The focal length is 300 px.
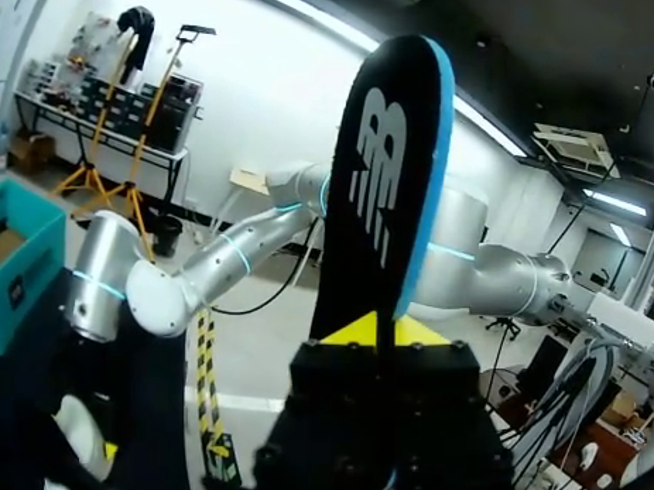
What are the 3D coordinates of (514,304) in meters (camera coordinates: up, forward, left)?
(-0.103, 0.396, -0.289)

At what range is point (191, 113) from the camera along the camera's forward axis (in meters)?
2.432

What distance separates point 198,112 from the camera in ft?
8.699

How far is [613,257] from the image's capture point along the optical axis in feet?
14.680

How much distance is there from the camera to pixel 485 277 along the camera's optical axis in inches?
14.07

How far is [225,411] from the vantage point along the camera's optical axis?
4.162ft

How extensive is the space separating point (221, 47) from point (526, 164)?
4.806m

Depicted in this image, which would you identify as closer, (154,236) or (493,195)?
(154,236)

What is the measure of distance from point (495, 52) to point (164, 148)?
159.62 inches

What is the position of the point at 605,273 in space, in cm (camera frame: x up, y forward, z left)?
(-91.9, 455.7, -620.8)

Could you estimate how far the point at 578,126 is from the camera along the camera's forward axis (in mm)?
2853

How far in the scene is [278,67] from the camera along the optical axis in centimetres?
269.2

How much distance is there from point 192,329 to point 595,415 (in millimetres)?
1945

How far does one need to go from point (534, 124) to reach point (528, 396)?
3.939m

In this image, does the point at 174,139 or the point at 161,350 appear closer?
the point at 161,350

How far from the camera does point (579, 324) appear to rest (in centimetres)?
40.2

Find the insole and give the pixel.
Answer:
[384, 188]

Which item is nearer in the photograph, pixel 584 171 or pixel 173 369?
pixel 173 369
